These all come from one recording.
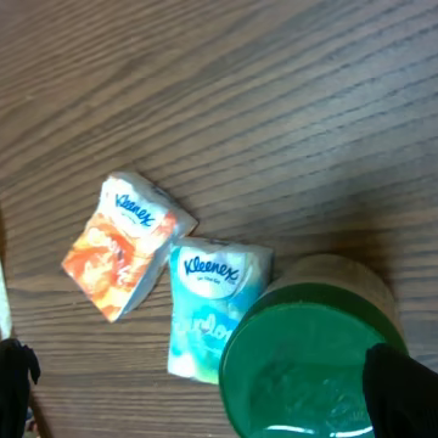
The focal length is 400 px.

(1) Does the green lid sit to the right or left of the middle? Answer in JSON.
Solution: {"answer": "right"}
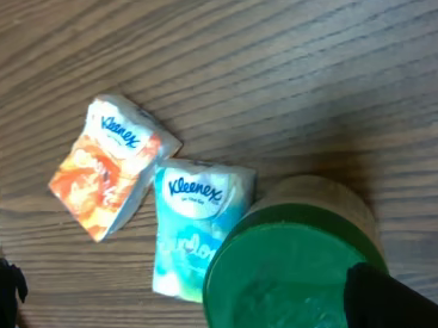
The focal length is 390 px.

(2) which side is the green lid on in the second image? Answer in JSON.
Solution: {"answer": "right"}
